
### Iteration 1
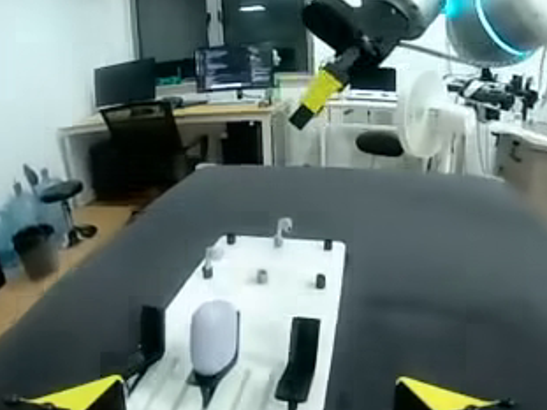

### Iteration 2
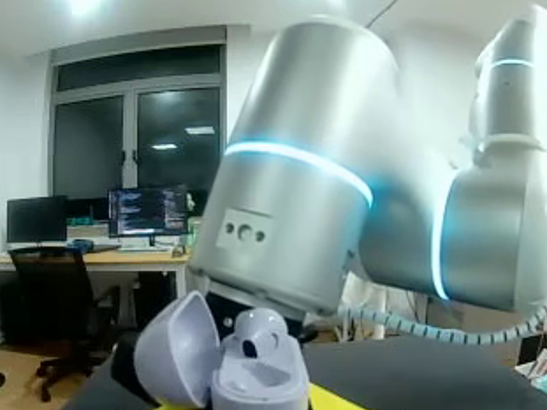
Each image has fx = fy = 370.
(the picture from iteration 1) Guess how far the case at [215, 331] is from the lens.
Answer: 0.232 meters.
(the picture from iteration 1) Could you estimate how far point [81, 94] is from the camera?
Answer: 2.768 meters.

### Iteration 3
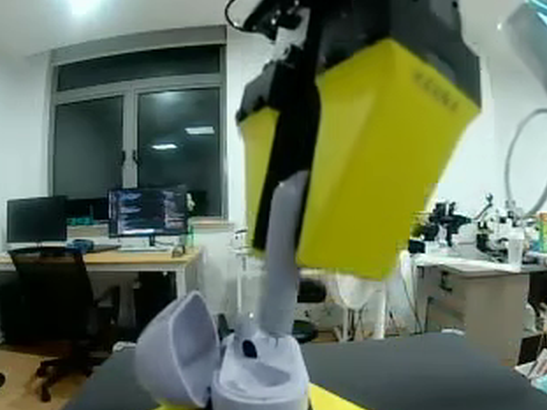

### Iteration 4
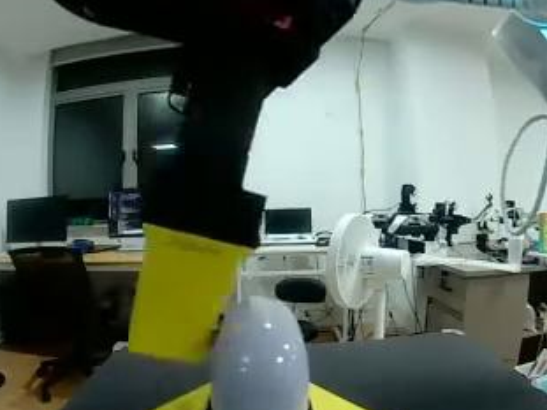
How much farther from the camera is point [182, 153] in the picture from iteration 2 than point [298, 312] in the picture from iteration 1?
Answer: 2.627 meters.
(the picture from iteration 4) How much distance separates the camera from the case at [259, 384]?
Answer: 0.078 meters.
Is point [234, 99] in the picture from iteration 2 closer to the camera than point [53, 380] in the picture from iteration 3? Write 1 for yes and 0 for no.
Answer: 0
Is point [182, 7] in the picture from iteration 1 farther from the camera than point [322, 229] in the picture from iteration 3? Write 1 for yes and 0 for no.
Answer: 1
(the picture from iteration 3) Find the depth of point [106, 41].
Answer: 2.821 meters.
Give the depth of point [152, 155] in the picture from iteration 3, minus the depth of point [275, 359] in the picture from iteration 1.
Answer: 2.681 meters.
